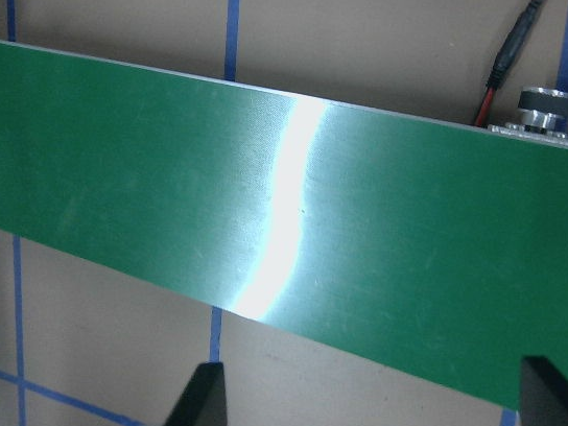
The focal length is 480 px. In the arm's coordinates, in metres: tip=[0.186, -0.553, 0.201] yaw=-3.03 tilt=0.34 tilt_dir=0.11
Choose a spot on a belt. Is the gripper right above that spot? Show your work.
Belt: at (393, 255)
Spot straight below the gripper: (428, 273)
Offset right in the picture ~ -0.020 m
Offset up in the picture ~ 0.009 m
Picture right, in the arm's axes = (cos(yaw), sin(yaw)) = (cos(-3.03), sin(-3.03)) = (-0.994, -0.111)
Picture up, in the arm's axes = (-sin(yaw), cos(yaw)) = (0.111, -0.994)
Move = offset right * picture right + offset up * picture up = -0.020 * (-0.994, -0.111) + 0.009 * (0.111, -0.994) = (0.021, -0.007) m
Target = tip + move = (0.186, -0.553) + (0.021, -0.007) = (0.207, -0.560) m
Length of the move = sqrt(0.021**2 + (-0.007)**2) = 0.022 m
Lined up (within 0.02 m)? 0.022 >= 0.02, so no
